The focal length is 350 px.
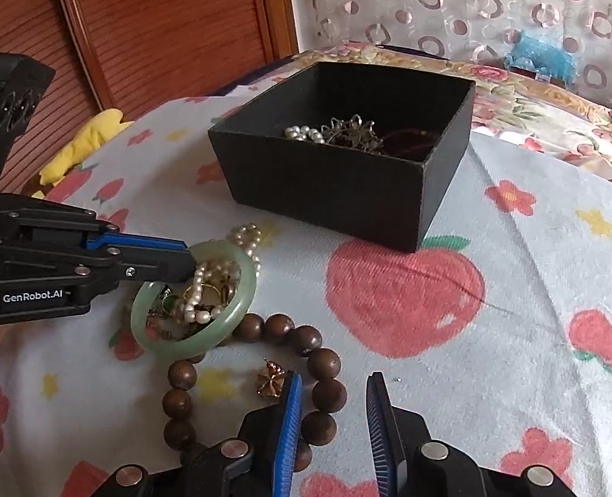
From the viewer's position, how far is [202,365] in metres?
0.152

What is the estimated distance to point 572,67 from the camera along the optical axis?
3.965ft

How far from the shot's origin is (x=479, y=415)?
0.114m

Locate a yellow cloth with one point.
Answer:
(81,144)

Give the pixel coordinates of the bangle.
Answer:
(245, 301)

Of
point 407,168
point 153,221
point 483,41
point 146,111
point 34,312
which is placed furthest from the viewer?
point 483,41

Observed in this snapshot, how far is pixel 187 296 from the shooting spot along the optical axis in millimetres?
168

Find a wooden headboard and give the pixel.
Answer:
(137,0)

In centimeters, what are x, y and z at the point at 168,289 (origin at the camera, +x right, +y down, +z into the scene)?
(-7.6, 2.1, 18.1)

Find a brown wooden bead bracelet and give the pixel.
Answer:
(325, 362)

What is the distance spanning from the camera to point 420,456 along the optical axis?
0.222ft

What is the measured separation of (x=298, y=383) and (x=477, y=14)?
6.706ft

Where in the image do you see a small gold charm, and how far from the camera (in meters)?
[271, 377], 0.138 meters

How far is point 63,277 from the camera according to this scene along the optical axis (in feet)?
0.372

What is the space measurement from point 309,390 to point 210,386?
0.046 m

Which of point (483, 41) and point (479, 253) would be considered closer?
point (479, 253)

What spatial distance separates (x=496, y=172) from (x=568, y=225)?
0.208 ft

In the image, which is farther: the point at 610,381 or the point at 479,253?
the point at 479,253

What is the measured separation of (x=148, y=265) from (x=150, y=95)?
3.063ft

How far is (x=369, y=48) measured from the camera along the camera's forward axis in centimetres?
122.4

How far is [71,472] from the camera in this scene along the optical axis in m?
0.119

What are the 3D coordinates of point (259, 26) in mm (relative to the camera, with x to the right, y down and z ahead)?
(-190, -853, 1127)
